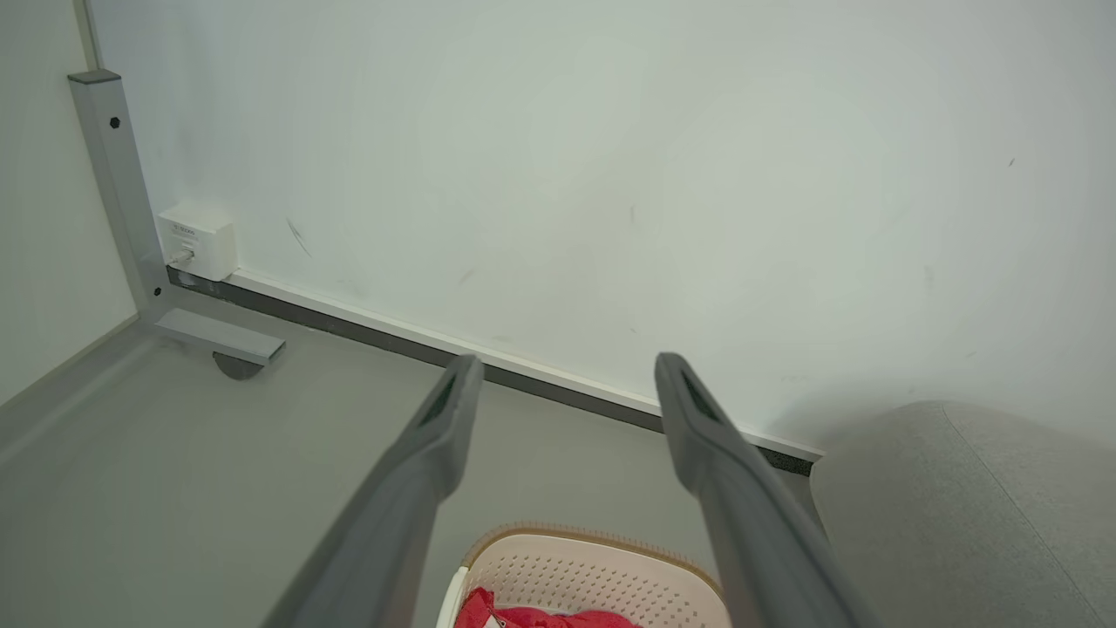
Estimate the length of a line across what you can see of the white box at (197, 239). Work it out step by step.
Physical size: about 11.3 cm
Edges: (193, 203), (201, 276)
Size in pixels = sqrt((201 - 193)^2 + (276 - 203)^2) = 73 px
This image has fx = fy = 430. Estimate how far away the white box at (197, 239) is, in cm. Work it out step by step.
Distance = focal length * physical size / size in pixels = 430 * 11.3 / 73 = 66.6 cm
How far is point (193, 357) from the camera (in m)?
0.630
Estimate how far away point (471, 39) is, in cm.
48.5
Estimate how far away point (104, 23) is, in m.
0.503
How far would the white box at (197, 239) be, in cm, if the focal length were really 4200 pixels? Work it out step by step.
Distance = focal length * physical size / size in pixels = 4200 * 11.3 / 73 = 650.1 cm
